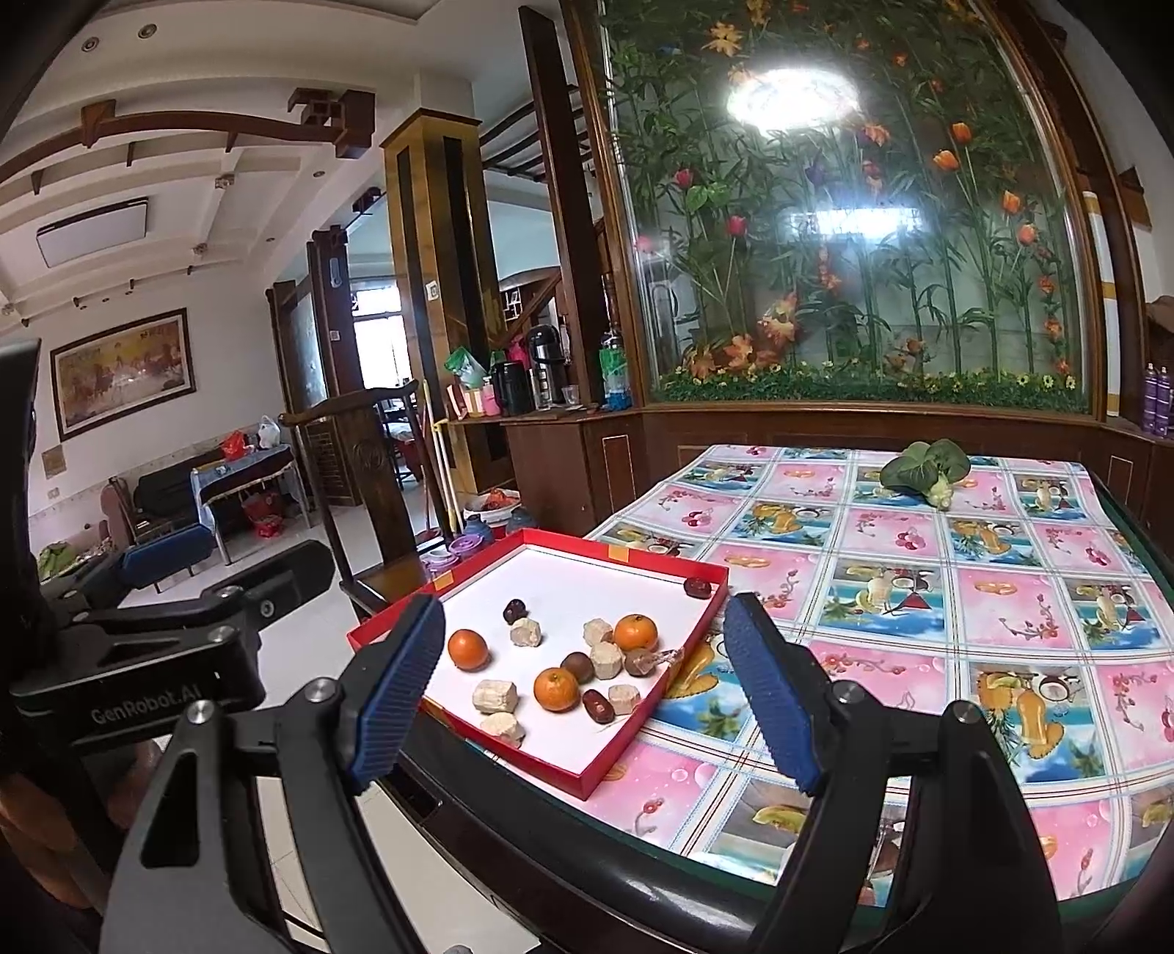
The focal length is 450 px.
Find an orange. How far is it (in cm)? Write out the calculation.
Location: (633, 630)
Edges: (612, 635), (657, 629)
Apparent size = √((657 - 612)² + (635 - 629)²) = 45 px
Physical size ≈ 3.6 cm
Distance from the camera = focal length · physical size / apparent size = 450 · 3.6 / 45 = 36.0 cm
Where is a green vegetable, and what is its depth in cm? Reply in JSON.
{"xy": [927, 468], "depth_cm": 49.4}
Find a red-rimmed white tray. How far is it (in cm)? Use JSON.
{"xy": [569, 581], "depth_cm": 47.1}
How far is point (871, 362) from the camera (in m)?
1.248
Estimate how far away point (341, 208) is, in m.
2.673
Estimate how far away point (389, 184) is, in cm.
205.9
